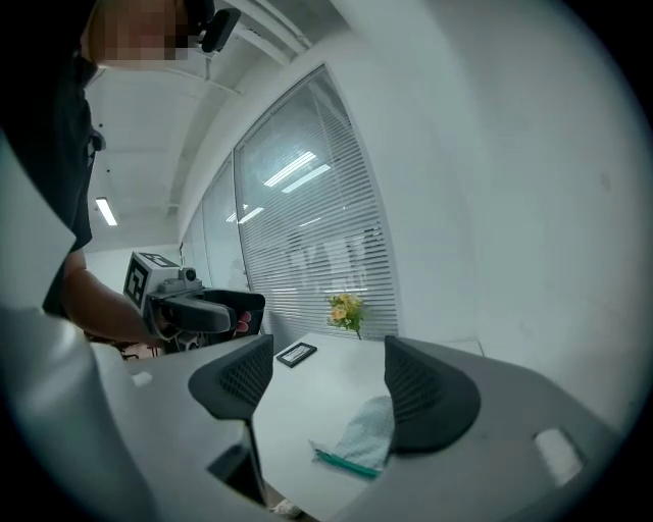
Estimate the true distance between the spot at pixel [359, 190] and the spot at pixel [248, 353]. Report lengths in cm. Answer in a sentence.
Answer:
It's about 71.3 cm.
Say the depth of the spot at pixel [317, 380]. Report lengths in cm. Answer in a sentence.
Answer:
It's about 44.8 cm away.
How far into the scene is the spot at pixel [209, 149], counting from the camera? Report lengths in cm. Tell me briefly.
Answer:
Somewhere near 164.9 cm.
